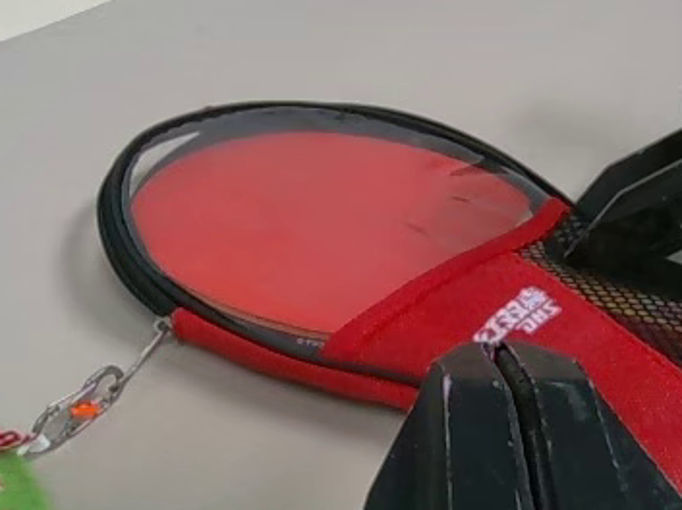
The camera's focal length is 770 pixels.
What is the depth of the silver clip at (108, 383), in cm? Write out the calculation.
Physical size ≈ 6.3 cm
Opposite edges: (19, 453), (171, 335)
Size in pixels = √((171 - 19)² + (453 - 335)²) = 192 px
Depth = focal length × physical size / size in pixels = 770 × 6.3 / 192 = 25.3 cm
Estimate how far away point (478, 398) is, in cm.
7.6
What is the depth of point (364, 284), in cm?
28.6
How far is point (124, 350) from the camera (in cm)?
26.2
